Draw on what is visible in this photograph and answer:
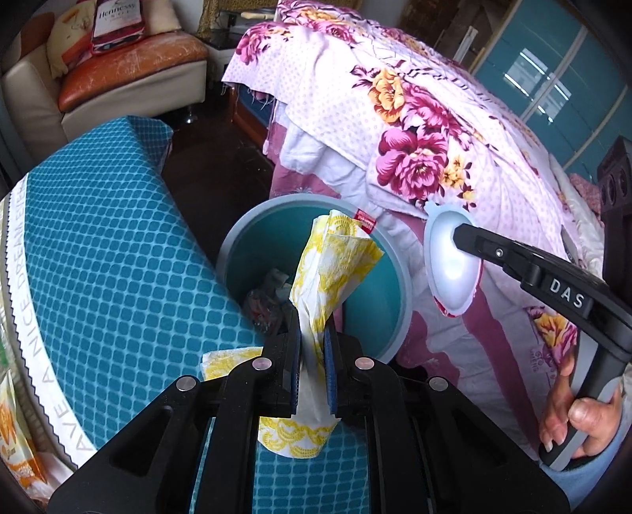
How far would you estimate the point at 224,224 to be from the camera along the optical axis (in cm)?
79.8

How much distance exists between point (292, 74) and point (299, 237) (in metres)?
0.333

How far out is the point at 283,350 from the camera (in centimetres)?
8.6

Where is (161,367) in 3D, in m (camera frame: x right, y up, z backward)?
(-0.105, -0.078, -0.137)

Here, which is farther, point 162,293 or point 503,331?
point 503,331

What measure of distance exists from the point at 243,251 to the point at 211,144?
0.899 metres

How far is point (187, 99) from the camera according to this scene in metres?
0.774

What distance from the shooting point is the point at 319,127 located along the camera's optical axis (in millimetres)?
385

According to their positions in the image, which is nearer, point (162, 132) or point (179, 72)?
point (162, 132)

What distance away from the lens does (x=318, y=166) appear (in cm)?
47.6

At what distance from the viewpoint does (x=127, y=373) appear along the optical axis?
12.5 cm

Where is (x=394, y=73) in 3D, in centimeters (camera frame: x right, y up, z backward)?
(14.1, 30.5, -30.0)

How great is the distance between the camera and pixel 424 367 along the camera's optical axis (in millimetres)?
507

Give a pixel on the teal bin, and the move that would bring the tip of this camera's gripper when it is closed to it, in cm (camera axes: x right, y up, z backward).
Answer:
[399,324], offset (10.7, -4.5, -13.5)

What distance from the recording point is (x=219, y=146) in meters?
0.945

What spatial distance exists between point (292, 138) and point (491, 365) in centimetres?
59.5

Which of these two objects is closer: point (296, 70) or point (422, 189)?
point (422, 189)

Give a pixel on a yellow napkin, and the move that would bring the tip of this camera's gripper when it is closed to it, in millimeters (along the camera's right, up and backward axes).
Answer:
[332,269], offset (10, 30, 29)

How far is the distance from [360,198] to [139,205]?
13.65 inches
